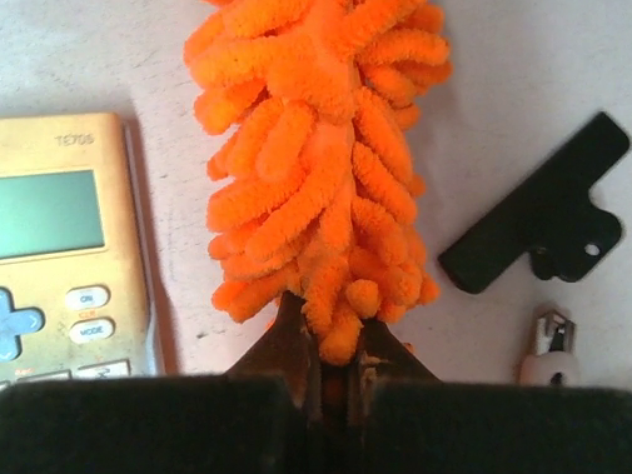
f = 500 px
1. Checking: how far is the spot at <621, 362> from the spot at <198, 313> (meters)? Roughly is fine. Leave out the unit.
0.20
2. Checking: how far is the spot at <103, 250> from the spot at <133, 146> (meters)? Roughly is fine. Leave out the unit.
0.04
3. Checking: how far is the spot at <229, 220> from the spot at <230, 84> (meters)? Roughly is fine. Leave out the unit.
0.03
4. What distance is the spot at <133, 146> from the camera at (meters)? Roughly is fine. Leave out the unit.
0.16
